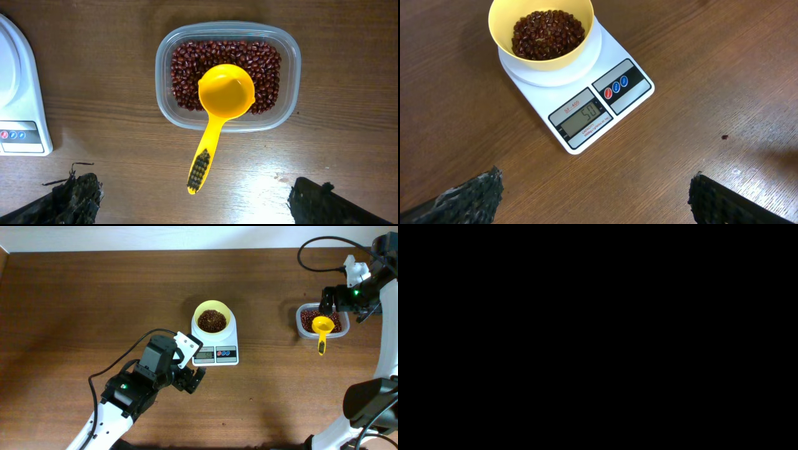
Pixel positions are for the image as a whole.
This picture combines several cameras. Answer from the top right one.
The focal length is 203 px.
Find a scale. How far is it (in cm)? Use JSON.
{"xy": [540, 78], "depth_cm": 26.2}
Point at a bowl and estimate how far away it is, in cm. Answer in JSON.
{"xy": [549, 62], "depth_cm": 21.8}
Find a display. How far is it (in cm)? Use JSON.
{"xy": [580, 118], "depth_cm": 26.7}
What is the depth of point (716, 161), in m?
0.278
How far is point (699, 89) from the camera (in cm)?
30.7
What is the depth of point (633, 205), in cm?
25.7
